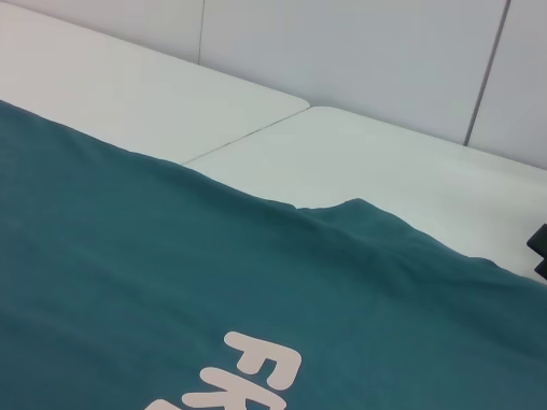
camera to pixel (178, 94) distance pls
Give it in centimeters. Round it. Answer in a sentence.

Pixel (178, 94) sits 80 centimeters from the camera.

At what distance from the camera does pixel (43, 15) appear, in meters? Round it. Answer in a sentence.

Pixel (43, 15) lies at roughly 1.03 meters from the camera.

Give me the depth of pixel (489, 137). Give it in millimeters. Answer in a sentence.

Pixel (489, 137) sits 780 millimeters from the camera.

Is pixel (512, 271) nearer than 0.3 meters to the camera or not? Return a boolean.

False

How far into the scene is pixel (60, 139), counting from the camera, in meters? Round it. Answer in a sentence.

Along the camera's viewing axis, pixel (60, 139) is 0.59 meters out.

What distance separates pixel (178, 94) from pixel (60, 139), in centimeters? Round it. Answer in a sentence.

In the real scene, pixel (178, 94) and pixel (60, 139) are separated by 23 centimeters, point to point.

